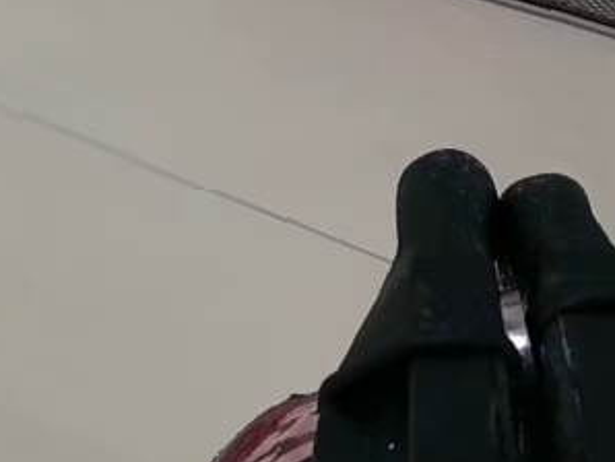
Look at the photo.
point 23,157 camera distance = 0.277 m
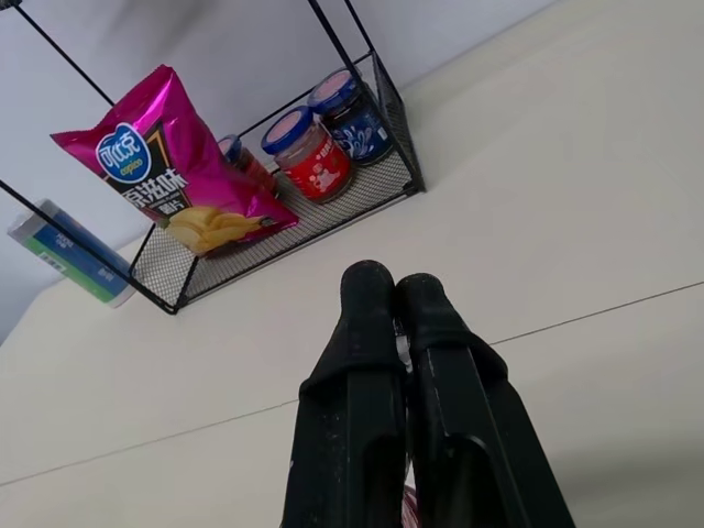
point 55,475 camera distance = 0.382 m
